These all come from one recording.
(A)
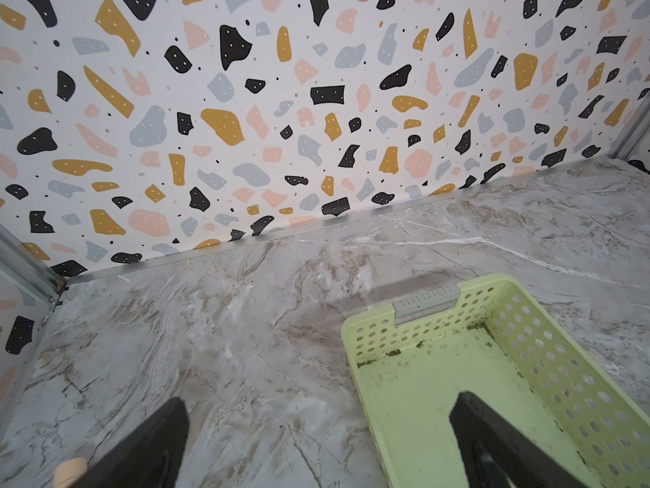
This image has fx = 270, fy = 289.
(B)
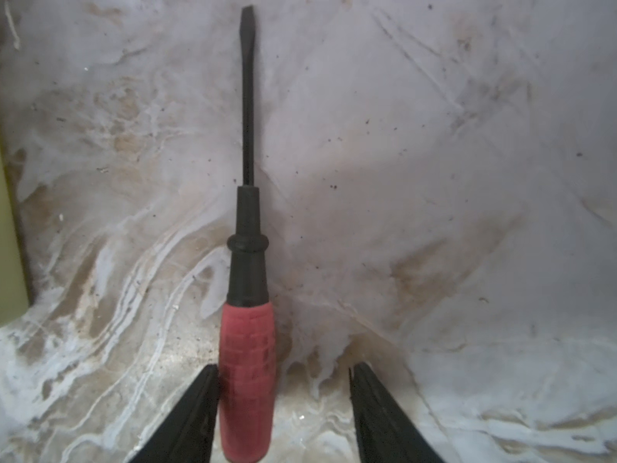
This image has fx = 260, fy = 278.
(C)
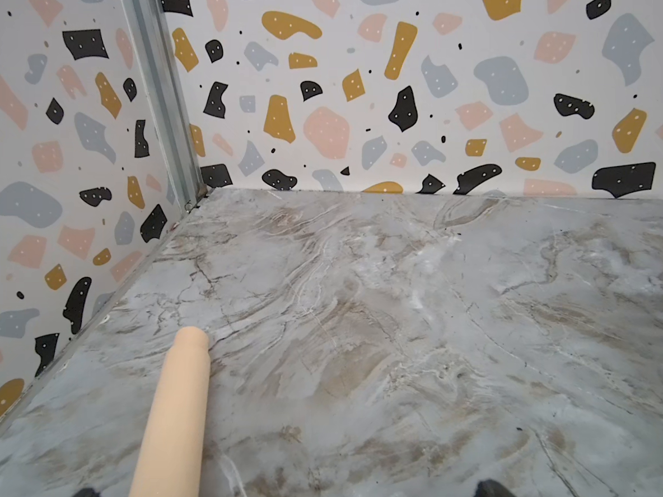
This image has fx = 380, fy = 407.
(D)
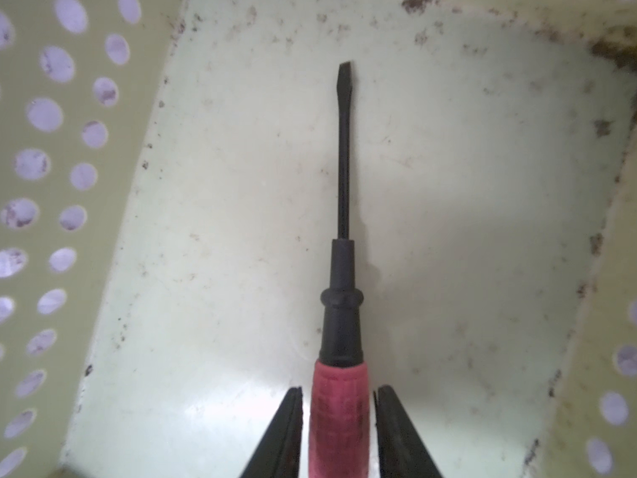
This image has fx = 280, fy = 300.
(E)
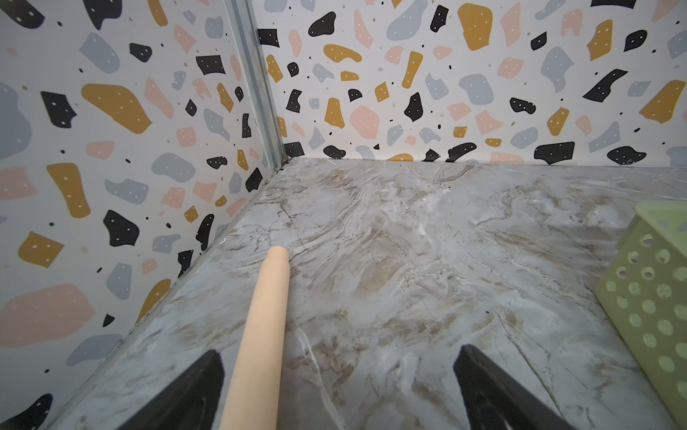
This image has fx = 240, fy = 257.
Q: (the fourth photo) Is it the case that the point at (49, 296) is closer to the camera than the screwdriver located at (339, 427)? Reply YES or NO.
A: NO.
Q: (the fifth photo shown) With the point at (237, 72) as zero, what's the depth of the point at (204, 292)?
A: -16.4 centimetres.
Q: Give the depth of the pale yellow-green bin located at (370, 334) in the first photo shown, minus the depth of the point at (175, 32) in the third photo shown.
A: -15.4 centimetres.
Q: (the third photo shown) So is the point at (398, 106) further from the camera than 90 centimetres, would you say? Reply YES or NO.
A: NO.
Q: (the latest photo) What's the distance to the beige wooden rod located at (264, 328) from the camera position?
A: 19.4 centimetres.
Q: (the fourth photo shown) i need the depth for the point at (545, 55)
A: 10.2 centimetres.
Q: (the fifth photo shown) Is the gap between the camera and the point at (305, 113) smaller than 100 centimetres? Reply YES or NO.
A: YES.
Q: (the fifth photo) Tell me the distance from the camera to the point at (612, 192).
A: 32.3 centimetres.
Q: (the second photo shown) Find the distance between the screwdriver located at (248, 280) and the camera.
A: 9.5 centimetres.
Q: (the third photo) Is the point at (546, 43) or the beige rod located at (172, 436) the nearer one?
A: The beige rod located at (172, 436).
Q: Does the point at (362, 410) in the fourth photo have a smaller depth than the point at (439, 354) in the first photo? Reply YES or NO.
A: YES.
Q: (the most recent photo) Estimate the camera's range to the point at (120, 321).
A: 28.6 centimetres.
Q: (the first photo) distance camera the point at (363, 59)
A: 40.0 centimetres.
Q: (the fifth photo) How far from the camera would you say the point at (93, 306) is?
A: 25.9 centimetres.
